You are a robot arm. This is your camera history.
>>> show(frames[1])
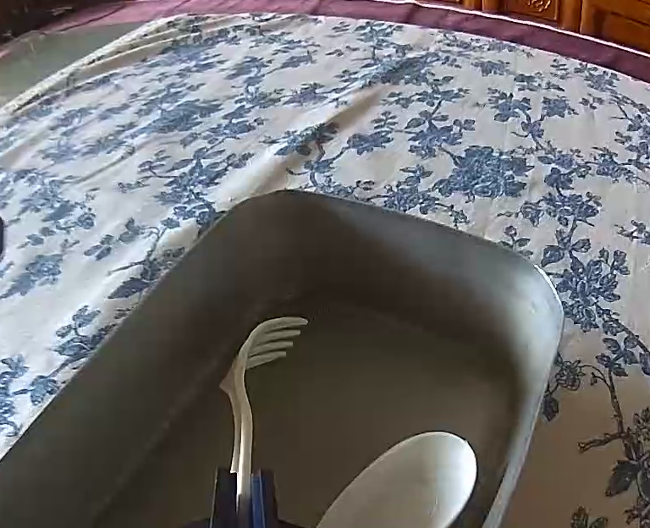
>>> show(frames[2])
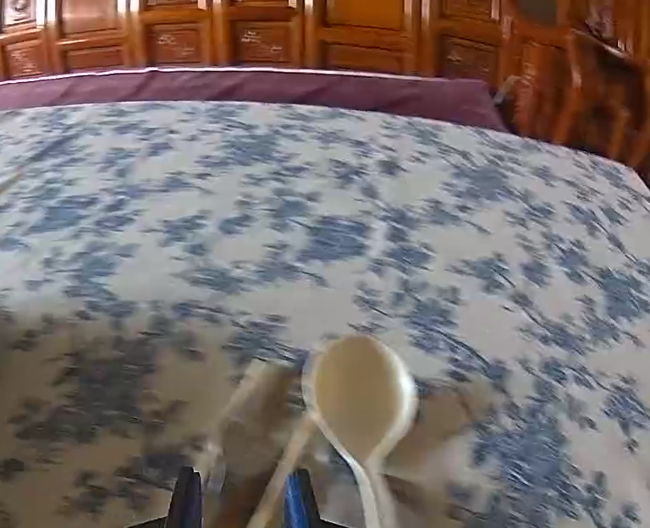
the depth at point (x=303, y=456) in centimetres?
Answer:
23.5
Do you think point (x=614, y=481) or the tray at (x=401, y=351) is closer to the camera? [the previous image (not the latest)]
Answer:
point (x=614, y=481)
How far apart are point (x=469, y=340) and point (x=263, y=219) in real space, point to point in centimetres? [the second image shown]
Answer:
18.2
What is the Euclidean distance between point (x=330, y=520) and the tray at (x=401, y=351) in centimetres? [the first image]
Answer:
8.0
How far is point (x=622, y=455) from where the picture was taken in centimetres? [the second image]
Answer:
24.5
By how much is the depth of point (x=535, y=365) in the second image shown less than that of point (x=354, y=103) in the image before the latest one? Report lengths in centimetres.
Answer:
8.1
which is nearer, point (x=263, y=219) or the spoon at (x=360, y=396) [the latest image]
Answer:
spoon at (x=360, y=396)
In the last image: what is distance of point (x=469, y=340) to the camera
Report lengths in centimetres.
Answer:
30.8
